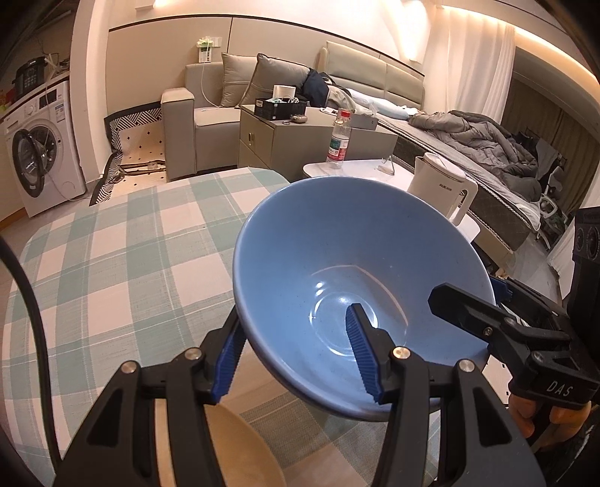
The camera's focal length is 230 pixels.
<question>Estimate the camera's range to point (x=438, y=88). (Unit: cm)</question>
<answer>225.6</answer>
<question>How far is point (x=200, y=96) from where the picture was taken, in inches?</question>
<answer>54.7</answer>
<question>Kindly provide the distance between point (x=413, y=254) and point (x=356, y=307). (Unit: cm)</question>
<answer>9.5</answer>
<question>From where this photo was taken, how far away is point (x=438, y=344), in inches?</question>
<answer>5.2</answer>
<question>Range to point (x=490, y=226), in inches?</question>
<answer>40.1</answer>
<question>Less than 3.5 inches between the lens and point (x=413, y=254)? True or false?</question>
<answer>false</answer>
